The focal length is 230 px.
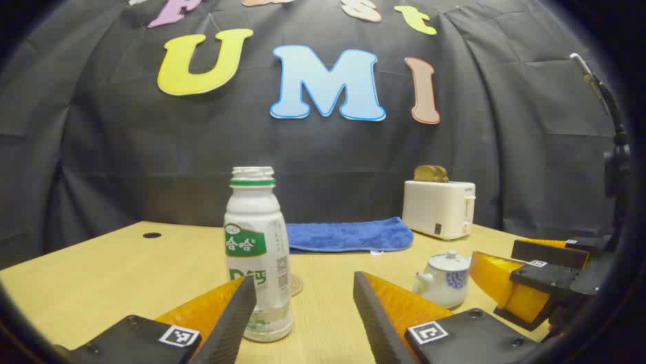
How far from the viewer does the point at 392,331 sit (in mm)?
74

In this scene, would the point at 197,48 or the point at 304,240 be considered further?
the point at 197,48

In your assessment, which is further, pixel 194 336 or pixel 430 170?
pixel 430 170

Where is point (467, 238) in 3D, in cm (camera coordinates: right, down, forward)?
(43.4, 18.6, 53.9)

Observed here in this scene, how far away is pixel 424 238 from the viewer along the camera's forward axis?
1.899 feet

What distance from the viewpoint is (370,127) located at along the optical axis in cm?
71.5

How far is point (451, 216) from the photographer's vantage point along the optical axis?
0.529 meters

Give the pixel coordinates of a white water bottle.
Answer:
[258, 254]

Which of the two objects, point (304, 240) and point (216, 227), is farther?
point (216, 227)

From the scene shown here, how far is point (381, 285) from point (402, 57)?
37.55 inches

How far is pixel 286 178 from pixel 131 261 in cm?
50.3

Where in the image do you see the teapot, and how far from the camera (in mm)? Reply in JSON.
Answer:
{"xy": [443, 278], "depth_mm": 208}

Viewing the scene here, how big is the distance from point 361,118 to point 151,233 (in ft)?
2.578

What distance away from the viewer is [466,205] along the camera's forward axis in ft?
1.735

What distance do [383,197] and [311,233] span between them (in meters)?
0.329

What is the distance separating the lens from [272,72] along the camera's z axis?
0.648m

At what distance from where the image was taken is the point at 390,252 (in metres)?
0.474

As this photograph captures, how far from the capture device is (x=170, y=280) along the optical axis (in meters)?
0.275

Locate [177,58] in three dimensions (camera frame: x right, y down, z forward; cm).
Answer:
(-52.9, -53.5, 57.4)
